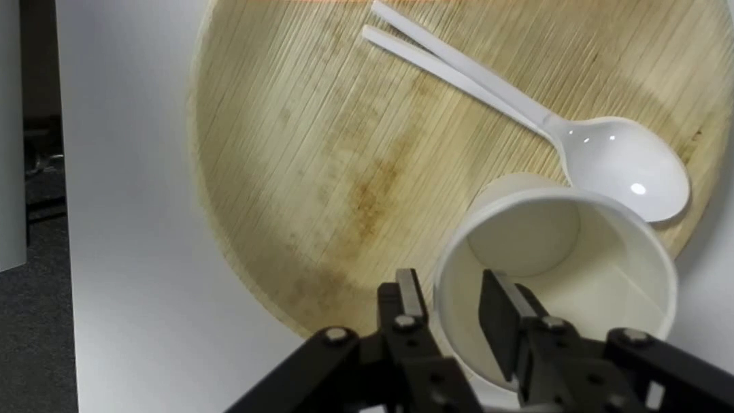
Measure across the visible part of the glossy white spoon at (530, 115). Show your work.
Physical span ≈ 16.6 cm
Opposite edges: (362, 29), (690, 198)
Span in pixels = √((690 − 362)² + (198 − 29)²) = 369 px
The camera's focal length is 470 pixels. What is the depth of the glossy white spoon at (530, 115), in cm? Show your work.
Distance = focal length × physical span ÷ span in pixels = 470 × 16.6 ÷ 369 = 21.1 cm
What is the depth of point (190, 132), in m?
0.245
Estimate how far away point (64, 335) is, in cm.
150.7
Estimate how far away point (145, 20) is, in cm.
29.3
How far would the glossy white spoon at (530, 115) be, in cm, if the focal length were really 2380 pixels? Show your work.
Distance = focal length × physical span ÷ span in pixels = 2380 × 16.6 ÷ 369 = 107.1 cm
